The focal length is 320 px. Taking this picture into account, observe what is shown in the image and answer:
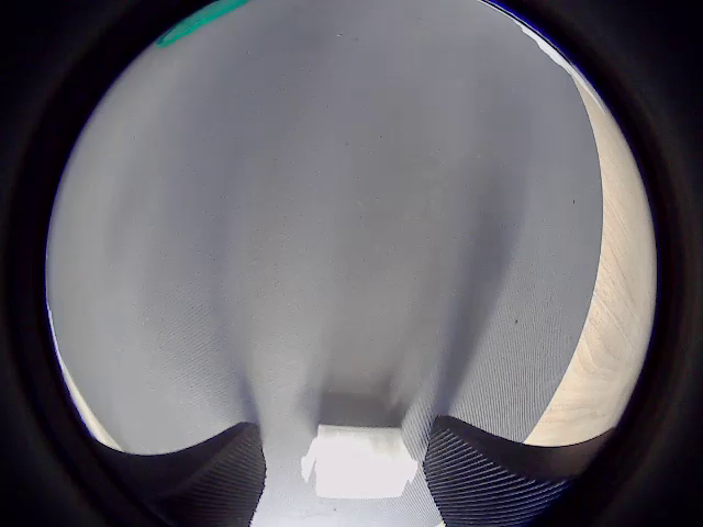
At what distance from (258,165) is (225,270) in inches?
1.14

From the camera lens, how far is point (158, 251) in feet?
0.244

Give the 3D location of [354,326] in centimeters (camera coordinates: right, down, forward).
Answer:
(0.0, 1.3, 7.7)

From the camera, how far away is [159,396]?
0.258 ft

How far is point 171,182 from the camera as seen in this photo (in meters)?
0.073

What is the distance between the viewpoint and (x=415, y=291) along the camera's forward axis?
7.7 centimetres

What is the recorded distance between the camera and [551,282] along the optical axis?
3.04 inches

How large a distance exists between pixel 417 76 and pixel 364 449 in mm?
106

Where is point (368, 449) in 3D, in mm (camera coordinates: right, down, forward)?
(4, 46, 67)

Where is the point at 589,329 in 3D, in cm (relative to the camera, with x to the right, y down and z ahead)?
(9.3, 2.3, 8.0)

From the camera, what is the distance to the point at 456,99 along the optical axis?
0.072 metres

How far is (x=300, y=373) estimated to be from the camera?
7.8 centimetres

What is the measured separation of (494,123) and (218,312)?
0.097 meters

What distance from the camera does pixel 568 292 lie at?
0.255 ft

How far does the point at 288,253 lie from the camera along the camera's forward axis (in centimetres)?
7.5

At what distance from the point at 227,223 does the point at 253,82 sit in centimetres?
4.6

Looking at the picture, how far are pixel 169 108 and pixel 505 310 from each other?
131 millimetres
